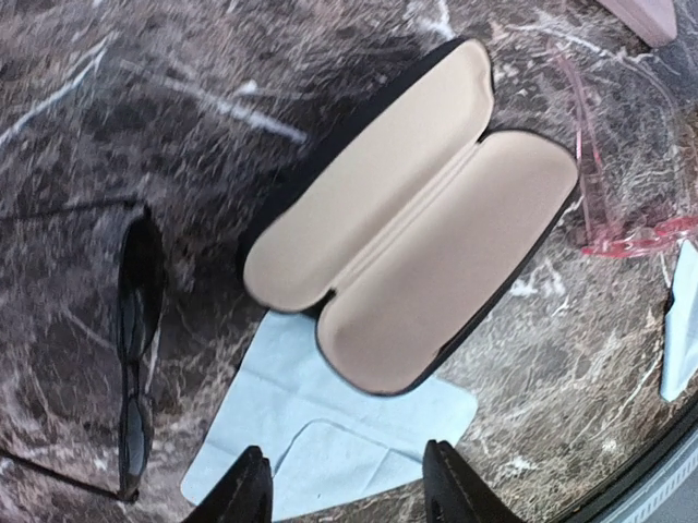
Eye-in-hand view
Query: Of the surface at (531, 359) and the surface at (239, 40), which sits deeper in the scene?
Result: The surface at (531, 359).
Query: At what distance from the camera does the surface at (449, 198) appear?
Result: Approximately 0.178 m.
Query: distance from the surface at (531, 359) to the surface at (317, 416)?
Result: Approximately 0.134 m.
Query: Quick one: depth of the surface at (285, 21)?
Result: Approximately 0.176 m.
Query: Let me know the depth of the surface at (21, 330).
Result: Approximately 0.160 m.
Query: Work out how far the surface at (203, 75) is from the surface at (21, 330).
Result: Approximately 0.179 m.
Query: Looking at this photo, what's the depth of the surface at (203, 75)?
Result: Approximately 0.171 m.
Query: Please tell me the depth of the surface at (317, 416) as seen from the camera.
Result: Approximately 0.187 m.
